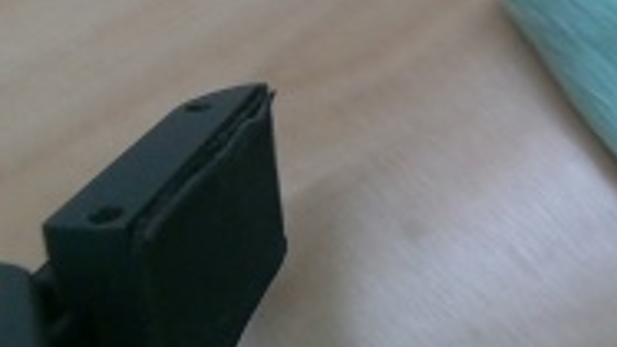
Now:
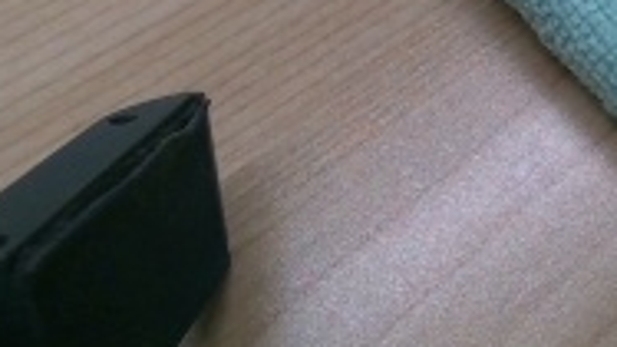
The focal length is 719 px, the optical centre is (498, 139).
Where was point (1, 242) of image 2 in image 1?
on the gripper
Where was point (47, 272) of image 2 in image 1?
on the gripper
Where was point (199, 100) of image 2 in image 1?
on the gripper
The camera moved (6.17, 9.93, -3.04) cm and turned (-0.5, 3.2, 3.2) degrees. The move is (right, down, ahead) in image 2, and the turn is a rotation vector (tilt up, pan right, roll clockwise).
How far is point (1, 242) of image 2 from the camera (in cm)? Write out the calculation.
In image 1: it moves with the camera, so can't triangulate
Depth by eye ~ 5.9 cm
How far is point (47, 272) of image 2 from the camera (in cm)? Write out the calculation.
In image 1: it moves with the camera, so can't triangulate
Depth by eye ~ 5.9 cm
